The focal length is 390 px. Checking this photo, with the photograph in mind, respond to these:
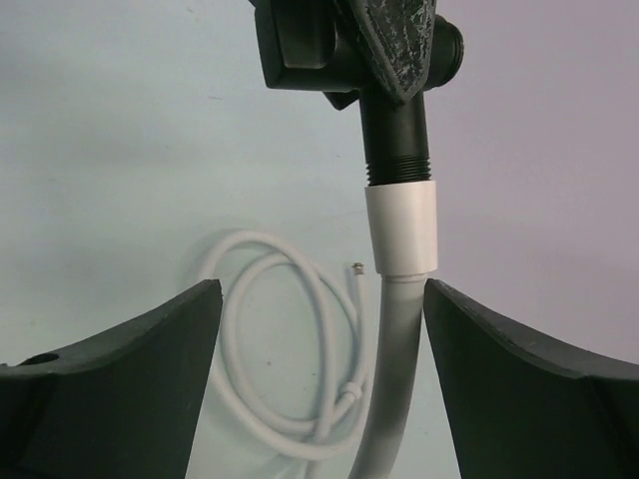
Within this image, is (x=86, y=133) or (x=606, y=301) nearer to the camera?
(x=86, y=133)

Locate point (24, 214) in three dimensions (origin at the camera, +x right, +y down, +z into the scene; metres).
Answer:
(-0.229, -0.022, 0.295)

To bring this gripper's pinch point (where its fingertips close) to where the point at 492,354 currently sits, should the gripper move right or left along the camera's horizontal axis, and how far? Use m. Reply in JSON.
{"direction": "right", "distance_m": 0.039}

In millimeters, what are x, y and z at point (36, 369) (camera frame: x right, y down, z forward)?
(-49, 22, 66)

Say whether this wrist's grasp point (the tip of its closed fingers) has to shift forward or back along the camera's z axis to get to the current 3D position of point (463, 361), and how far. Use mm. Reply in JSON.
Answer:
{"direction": "back", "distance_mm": 44}

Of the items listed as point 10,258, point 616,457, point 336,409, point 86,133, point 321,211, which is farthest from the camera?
point 321,211

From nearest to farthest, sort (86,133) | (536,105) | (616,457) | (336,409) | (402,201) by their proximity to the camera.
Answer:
(616,457)
(402,201)
(86,133)
(336,409)
(536,105)

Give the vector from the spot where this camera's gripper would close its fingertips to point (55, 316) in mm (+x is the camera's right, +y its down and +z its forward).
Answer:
(-197, 38, 136)

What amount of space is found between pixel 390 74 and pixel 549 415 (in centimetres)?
8.7

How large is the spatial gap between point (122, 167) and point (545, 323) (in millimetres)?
684

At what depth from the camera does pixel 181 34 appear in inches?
19.52

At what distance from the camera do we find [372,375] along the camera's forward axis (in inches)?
20.14

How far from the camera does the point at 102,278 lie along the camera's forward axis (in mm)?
319

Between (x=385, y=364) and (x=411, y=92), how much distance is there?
86 mm

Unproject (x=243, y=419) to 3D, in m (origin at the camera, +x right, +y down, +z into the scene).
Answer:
(-0.076, 0.167, 0.365)

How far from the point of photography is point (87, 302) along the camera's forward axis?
11.98 inches

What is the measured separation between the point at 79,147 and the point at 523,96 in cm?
64.2

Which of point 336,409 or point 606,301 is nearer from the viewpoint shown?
point 336,409

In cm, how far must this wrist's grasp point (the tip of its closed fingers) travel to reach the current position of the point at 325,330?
35.3

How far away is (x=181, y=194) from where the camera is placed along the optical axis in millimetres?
407

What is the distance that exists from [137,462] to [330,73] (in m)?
0.106

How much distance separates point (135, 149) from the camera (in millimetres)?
386

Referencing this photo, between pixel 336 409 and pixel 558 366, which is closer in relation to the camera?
pixel 558 366

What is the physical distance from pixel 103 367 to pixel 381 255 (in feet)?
0.274

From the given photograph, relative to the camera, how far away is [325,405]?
437mm

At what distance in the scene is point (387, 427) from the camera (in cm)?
13.1

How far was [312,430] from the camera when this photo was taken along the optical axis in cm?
41.1
